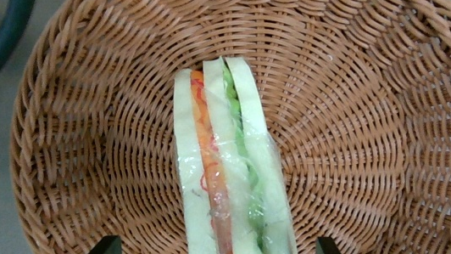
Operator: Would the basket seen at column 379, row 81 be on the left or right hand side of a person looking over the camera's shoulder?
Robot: right
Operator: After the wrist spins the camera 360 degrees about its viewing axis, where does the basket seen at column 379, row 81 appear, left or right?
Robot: right
